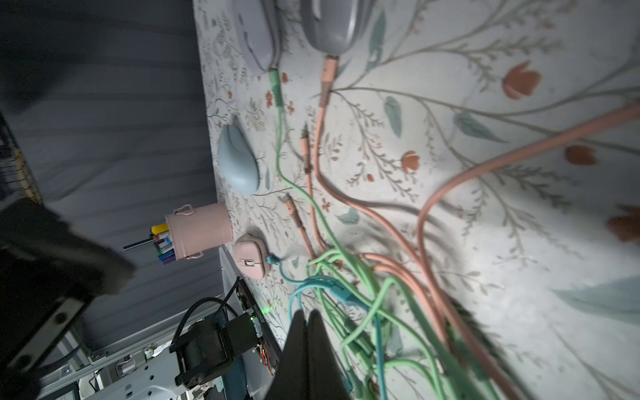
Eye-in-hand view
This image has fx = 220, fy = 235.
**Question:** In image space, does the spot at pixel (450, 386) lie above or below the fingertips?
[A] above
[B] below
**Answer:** B

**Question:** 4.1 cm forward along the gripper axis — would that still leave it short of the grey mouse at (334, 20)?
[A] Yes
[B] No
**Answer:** A

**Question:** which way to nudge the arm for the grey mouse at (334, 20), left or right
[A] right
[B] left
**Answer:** A

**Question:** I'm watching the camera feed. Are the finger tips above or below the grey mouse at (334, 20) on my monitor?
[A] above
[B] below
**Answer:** B

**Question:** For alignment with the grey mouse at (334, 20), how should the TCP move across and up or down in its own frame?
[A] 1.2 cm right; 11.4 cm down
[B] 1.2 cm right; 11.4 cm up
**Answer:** B

